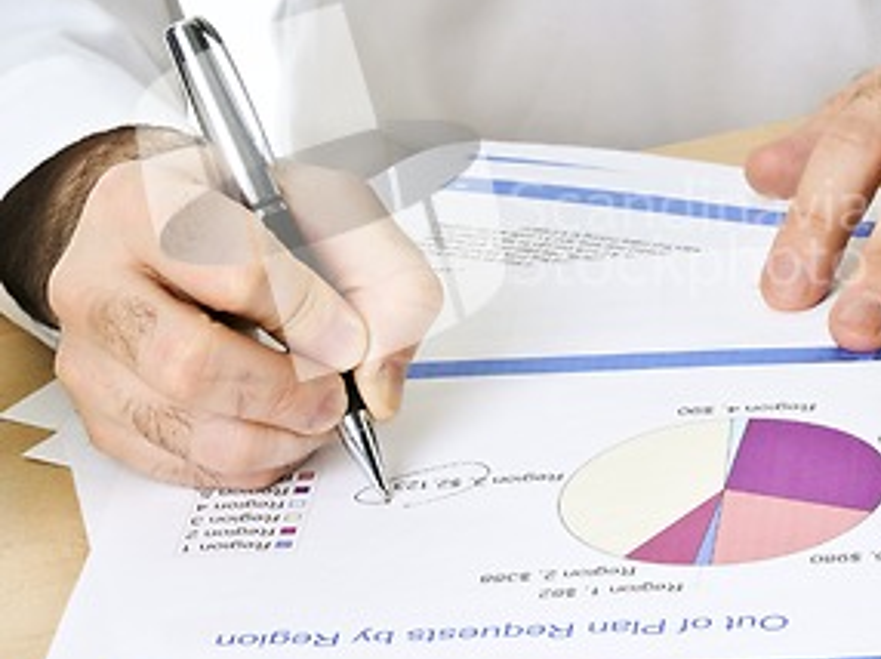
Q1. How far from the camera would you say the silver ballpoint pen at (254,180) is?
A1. 29.1 inches

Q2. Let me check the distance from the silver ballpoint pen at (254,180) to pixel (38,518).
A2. 3.9 inches

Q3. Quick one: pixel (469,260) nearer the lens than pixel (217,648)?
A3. no

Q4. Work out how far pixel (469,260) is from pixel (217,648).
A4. 8.0 inches

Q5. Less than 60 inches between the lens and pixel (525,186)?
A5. yes

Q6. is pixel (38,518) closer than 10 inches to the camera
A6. no

